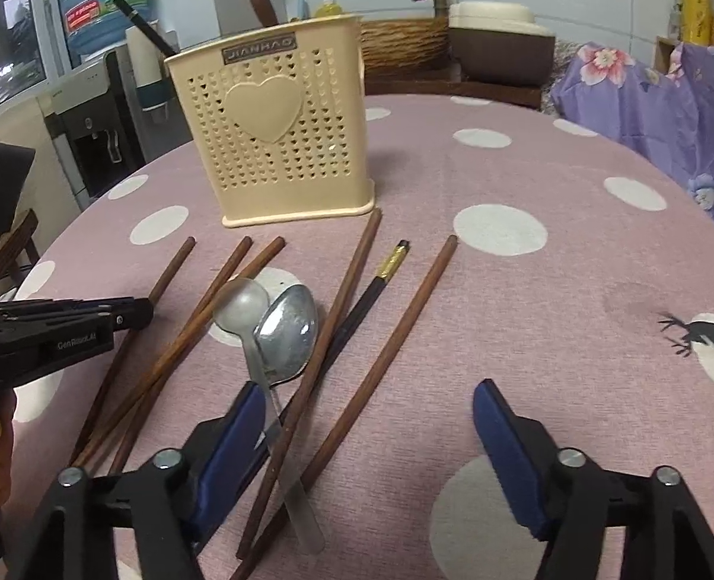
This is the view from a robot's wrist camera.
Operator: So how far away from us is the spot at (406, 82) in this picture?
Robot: The camera is 0.696 meters from the spot at (406, 82).
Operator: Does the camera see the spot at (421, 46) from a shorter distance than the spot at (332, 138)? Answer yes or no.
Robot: No.
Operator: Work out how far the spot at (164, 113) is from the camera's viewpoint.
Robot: The spot at (164, 113) sits about 0.777 meters away.
